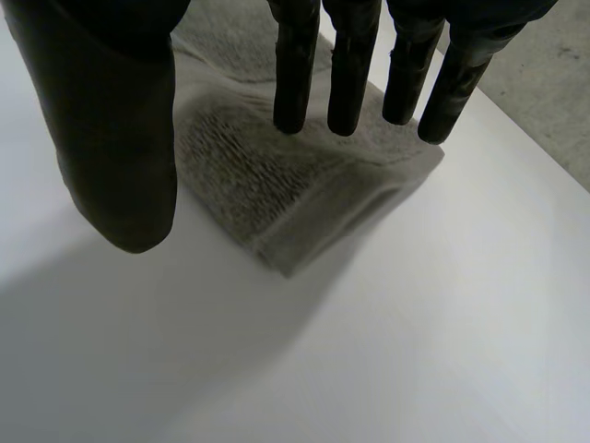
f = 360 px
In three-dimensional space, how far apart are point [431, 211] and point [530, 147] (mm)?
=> 308 millimeters
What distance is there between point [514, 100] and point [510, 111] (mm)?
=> 18 millimeters
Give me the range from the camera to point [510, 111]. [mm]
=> 581 millimeters
